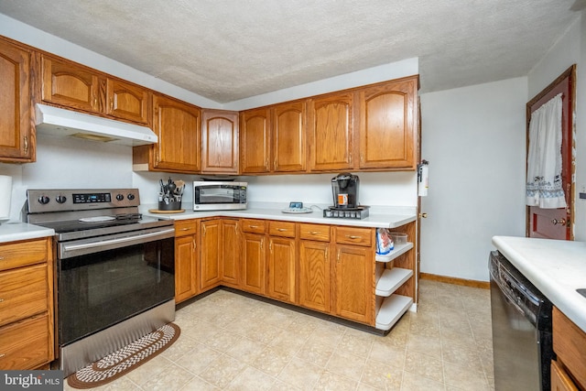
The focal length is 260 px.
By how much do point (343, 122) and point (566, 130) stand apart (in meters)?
1.70

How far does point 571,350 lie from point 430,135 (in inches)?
118

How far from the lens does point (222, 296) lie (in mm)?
2773

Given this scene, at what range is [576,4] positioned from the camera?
1637 mm

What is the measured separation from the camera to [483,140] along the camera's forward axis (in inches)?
117

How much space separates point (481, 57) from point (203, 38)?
7.85 feet

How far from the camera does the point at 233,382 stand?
5.11ft

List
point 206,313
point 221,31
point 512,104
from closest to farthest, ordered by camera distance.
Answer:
point 221,31
point 206,313
point 512,104

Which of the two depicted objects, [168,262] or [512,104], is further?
[512,104]

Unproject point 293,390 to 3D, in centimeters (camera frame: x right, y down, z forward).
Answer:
(0, 112, 150)

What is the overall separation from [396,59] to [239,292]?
2767 millimetres

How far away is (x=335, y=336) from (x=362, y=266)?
0.59 m

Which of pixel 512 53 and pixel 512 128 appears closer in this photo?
pixel 512 53

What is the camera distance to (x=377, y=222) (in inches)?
78.2

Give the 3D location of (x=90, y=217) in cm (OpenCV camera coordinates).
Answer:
(-171, 19, 219)

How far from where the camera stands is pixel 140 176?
2.72 m

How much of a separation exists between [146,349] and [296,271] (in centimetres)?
125

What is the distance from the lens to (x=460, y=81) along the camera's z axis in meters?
2.89

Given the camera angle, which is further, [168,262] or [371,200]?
[371,200]

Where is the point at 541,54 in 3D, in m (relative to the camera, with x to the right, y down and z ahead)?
(2.19, -1.24, 2.29)

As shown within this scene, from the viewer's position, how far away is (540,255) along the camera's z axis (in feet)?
3.45

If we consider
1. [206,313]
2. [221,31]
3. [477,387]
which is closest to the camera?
[477,387]

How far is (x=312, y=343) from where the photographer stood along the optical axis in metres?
1.94
